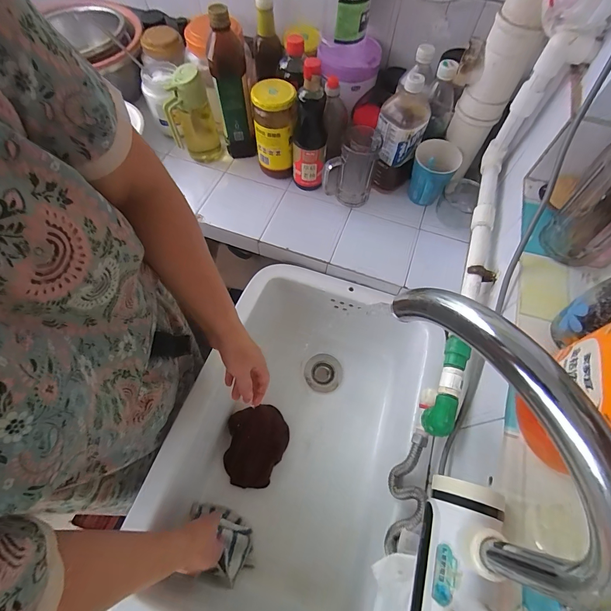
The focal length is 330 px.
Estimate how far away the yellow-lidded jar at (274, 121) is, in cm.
69.0
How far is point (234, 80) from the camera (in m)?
0.642
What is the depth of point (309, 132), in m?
0.606
